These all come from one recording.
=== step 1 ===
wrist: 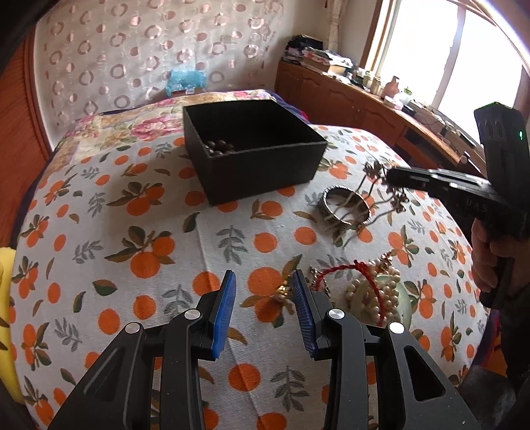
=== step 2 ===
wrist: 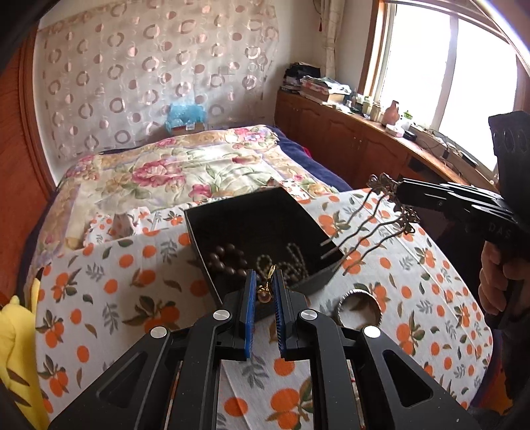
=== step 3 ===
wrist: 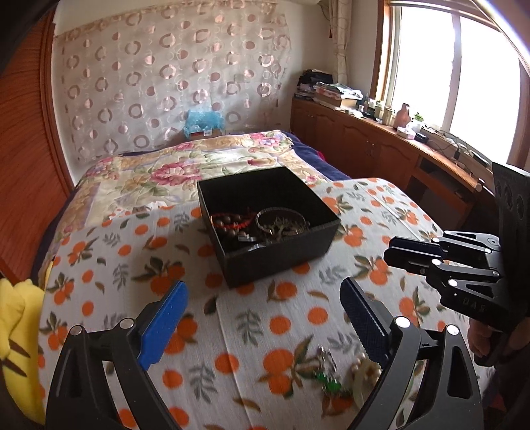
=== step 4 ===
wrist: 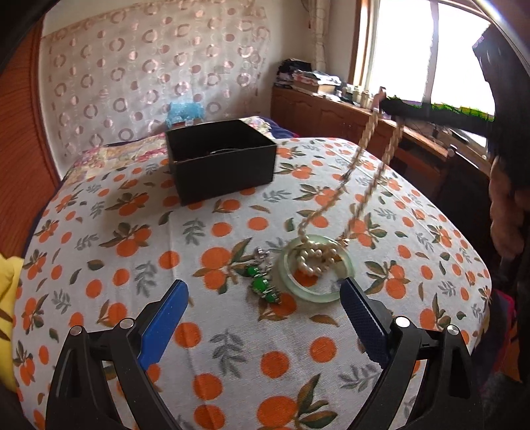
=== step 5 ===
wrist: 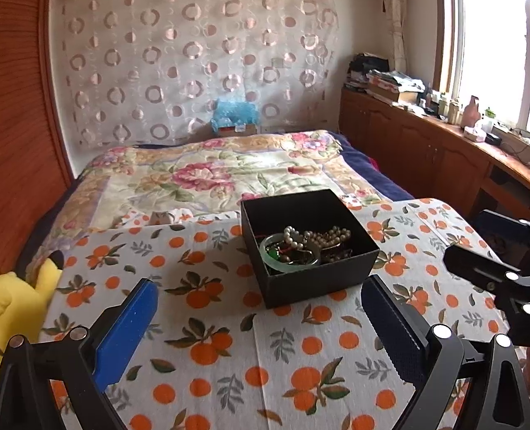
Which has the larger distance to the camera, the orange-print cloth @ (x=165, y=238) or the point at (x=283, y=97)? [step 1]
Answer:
The point at (x=283, y=97).
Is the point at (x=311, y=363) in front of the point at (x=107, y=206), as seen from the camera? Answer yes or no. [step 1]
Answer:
Yes.
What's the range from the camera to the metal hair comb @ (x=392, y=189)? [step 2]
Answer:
14.3 centimetres.
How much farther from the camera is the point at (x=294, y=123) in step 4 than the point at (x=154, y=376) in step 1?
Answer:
174.0 centimetres.
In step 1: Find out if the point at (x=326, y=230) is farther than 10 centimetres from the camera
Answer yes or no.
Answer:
Yes.
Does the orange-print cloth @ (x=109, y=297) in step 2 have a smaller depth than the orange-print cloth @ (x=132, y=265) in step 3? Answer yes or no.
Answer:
Yes.
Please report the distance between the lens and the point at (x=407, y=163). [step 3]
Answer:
103.6 centimetres.
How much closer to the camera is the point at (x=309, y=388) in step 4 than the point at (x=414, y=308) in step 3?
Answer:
7.9 centimetres.
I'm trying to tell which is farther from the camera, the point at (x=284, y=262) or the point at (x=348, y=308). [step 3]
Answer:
The point at (x=284, y=262).
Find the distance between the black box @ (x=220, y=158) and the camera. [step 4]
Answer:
21.1 centimetres.
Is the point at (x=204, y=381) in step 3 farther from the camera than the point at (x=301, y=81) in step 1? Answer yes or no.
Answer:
No.
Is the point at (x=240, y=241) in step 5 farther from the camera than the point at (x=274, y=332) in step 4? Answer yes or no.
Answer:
Yes.
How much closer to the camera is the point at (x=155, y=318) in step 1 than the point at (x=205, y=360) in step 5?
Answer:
8.9 centimetres.
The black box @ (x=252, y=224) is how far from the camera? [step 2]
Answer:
26.3 centimetres.
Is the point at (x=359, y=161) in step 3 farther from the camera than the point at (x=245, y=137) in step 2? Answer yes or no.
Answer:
Yes.
